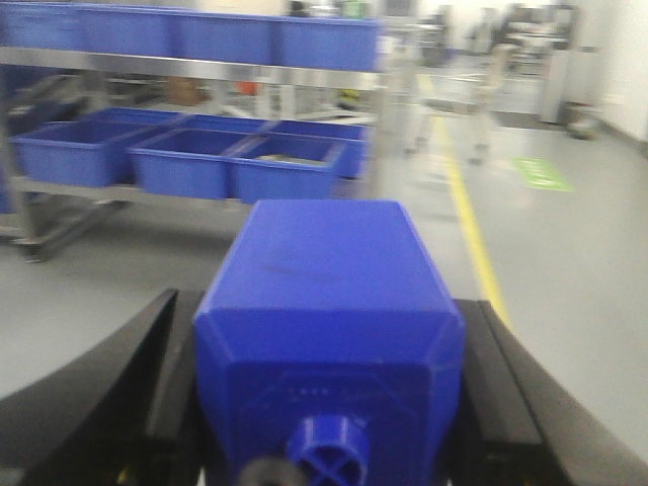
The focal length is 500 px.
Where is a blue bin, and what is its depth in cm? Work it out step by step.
Pixel: (183, 162)
Endpoints: (134, 160), (228, 166)
Apparent span = √((228 - 134)² + (166 - 160)²) = 94 px
Physical span ≈ 36.3 cm
Depth = focal length × physical span / apparent span = 500 × 36.3 / 94 = 193.1 cm
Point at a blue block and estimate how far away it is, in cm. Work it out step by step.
Pixel: (329, 324)
Endpoints: (195, 342), (463, 342)
Apparent span = 463 - 195 = 268 px
Physical span ≈ 4.3 cm
Depth = focal length × physical span / apparent span = 500 × 4.3 / 268 = 8.0 cm
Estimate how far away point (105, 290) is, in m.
1.99
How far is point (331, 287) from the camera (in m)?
0.09
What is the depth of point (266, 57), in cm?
188.7
